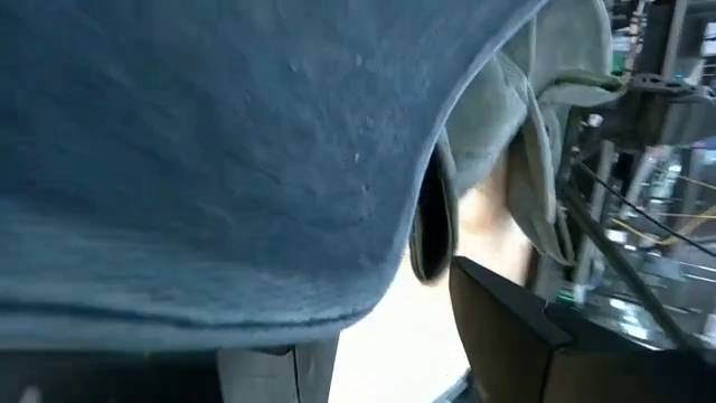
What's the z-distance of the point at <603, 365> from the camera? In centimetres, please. approximately 4.7 centimetres
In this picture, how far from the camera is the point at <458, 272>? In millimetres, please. approximately 96 millimetres
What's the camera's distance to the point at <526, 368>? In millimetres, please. approximately 65 millimetres
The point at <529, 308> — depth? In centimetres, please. approximately 7.1 centimetres
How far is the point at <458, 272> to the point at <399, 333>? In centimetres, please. approximately 7.6 centimetres
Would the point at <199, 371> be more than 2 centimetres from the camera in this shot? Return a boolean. true
